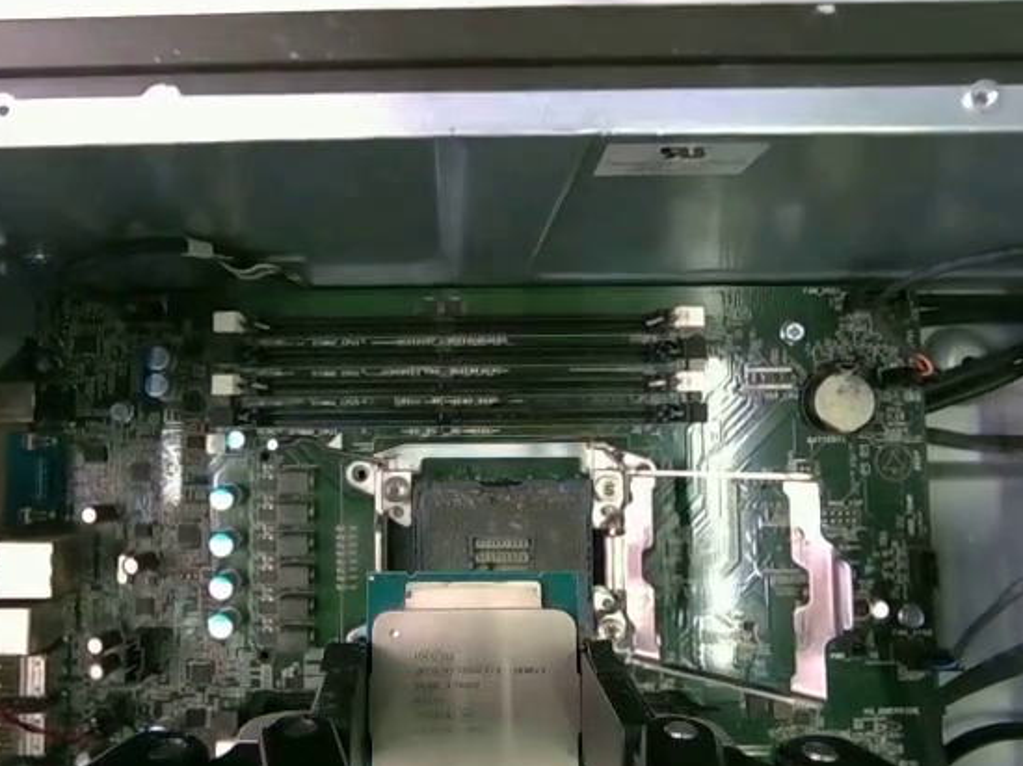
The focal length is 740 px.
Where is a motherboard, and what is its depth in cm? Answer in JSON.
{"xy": [250, 450], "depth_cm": 24.9}
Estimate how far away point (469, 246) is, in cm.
20.5
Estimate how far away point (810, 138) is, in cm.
10.4
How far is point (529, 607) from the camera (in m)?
0.155
